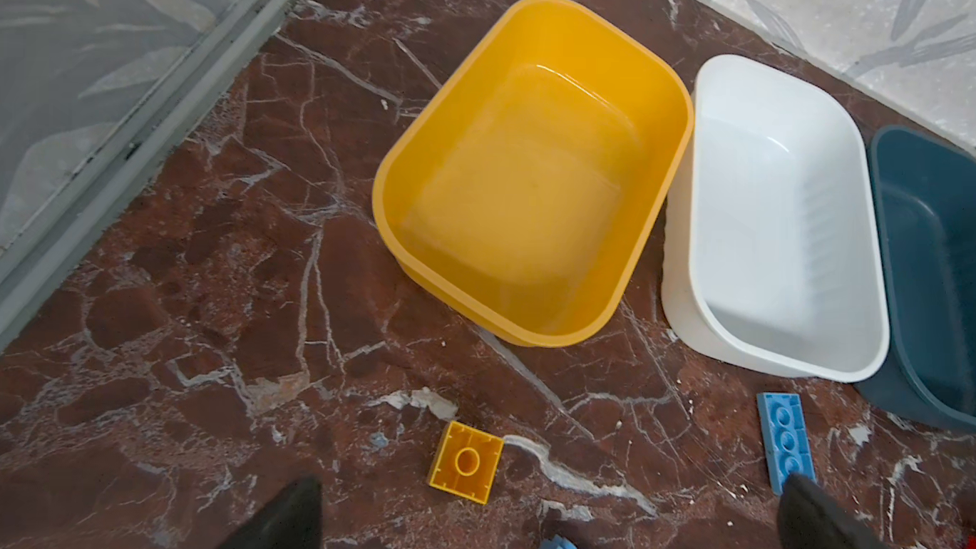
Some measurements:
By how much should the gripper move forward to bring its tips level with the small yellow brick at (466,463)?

127 mm

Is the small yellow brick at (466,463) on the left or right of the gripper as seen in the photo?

left

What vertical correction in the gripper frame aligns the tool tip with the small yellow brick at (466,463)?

142 mm down

